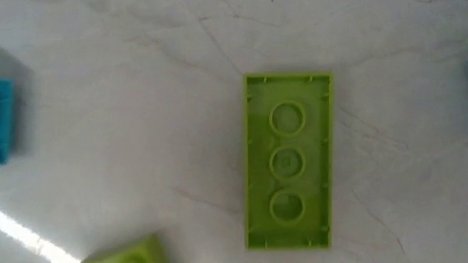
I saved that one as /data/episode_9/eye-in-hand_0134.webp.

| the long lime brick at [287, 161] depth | 15.1 cm |
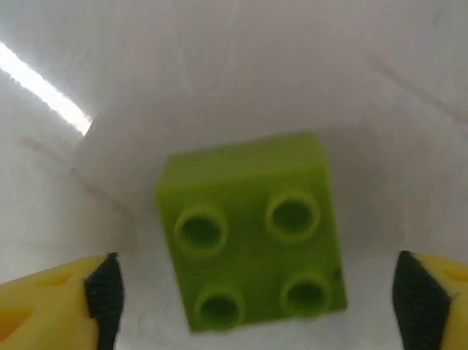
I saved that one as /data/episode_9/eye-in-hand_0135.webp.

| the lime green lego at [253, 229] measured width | 3.1 cm |
